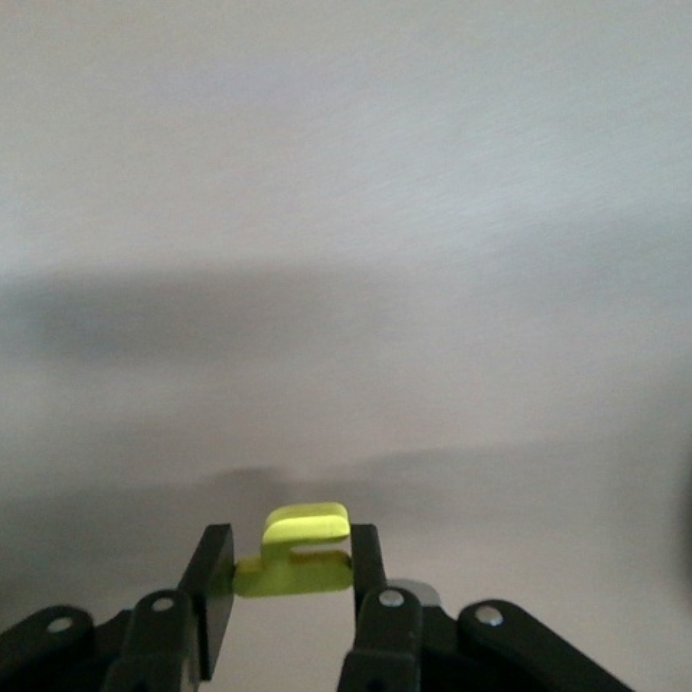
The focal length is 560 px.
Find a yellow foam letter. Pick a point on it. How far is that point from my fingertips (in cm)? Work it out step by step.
Where the fingertips would meet: pixel (290, 551), depth: about 16.4 cm
Yellow foam letter: pixel (296, 548), depth: about 15.2 cm
Forward = object depth - fingertip depth = 15.2 - 16.4 = -1.2 cm
Right of the fingertips: about 0.2 cm
Down from the fingertips: about -0.5 cm
Total distance = sqrt(forward^2 + right^2 + down^2) = sqrt((-1.2)^2 + 0.2^2 + (-0.5)^2) = 1.3 cm
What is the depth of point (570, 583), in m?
0.213
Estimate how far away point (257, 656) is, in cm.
21.2
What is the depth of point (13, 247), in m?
0.183
